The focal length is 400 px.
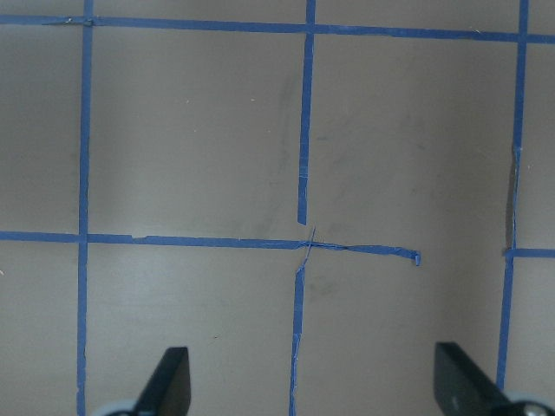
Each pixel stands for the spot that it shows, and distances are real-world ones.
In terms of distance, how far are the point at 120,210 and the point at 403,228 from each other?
0.316m

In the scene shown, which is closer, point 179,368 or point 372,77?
point 179,368

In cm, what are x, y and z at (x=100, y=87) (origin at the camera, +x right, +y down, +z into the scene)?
(-19.6, -13.4, 44.0)

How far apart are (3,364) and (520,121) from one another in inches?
25.34

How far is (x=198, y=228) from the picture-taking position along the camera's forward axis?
450 millimetres

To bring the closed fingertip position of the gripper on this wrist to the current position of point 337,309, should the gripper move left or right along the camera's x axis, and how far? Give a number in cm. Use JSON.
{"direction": "right", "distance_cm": 5.5}

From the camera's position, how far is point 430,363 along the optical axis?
461 millimetres

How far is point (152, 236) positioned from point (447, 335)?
35.3 centimetres

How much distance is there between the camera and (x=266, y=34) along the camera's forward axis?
17.26 inches

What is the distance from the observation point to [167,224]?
1.475ft

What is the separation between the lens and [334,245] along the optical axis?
452mm

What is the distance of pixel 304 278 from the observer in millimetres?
454

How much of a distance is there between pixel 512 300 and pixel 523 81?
24.6 centimetres

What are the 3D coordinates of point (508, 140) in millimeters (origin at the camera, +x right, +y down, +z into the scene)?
(256, -77, 447)

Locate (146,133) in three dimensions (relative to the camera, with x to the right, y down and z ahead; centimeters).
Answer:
(-14.5, -8.4, 44.4)

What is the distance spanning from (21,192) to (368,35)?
1.380 ft

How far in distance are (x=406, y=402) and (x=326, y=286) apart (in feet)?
0.540

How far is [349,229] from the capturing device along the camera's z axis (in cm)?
45.1

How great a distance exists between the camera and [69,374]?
45.7 cm

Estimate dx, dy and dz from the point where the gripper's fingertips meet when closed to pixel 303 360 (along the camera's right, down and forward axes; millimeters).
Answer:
(16, 114, 299)

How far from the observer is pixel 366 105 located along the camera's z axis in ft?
1.455

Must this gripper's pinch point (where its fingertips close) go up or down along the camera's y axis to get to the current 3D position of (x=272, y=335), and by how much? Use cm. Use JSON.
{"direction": "down", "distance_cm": 8.6}

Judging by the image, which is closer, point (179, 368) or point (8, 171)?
point (179, 368)

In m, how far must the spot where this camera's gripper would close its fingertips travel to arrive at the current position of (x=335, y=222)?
0.298
